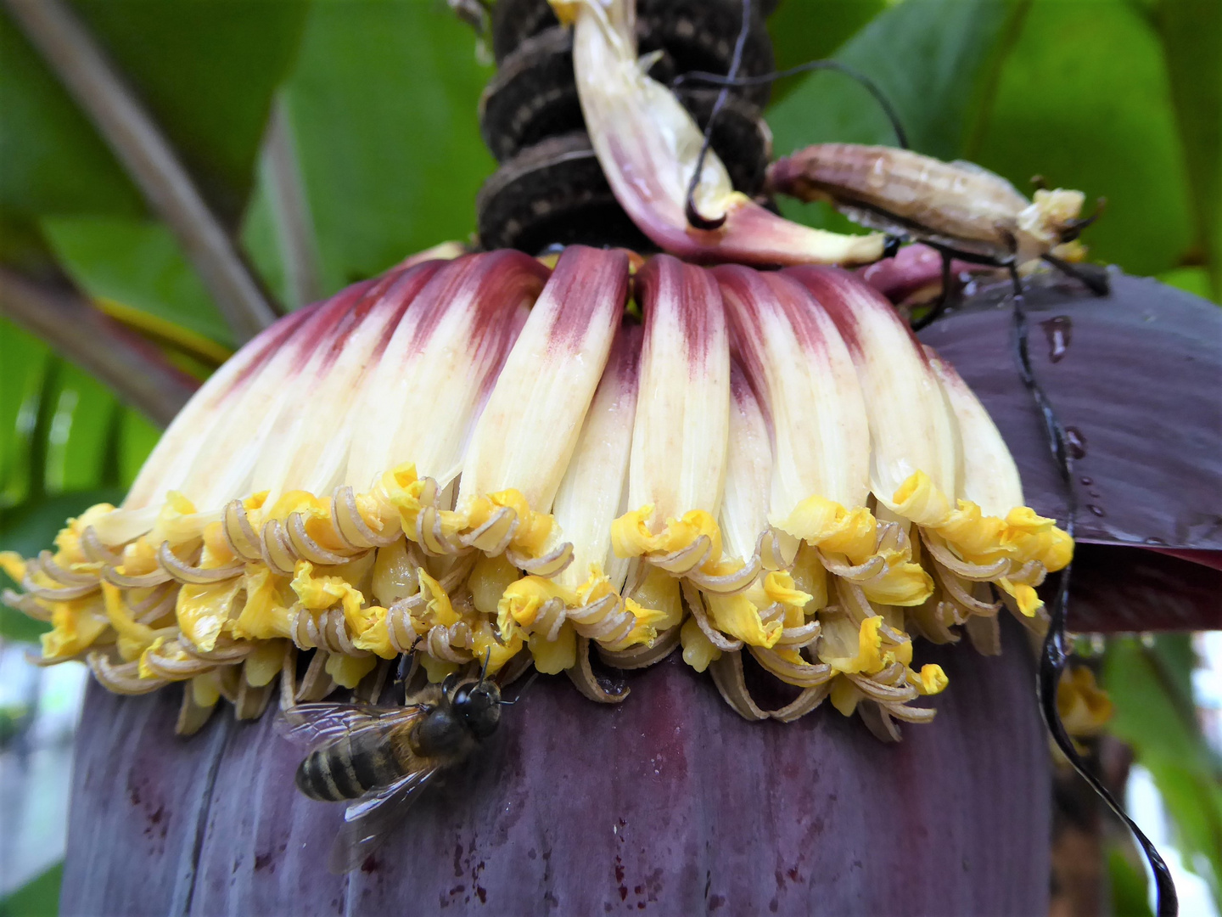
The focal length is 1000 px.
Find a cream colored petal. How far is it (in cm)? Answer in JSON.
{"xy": [680, 392], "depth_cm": 6.9}
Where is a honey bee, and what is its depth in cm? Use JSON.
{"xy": [386, 753], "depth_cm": 6.4}
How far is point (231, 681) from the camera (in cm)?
7.2
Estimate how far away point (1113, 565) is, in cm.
8.2
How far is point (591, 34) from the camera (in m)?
0.094
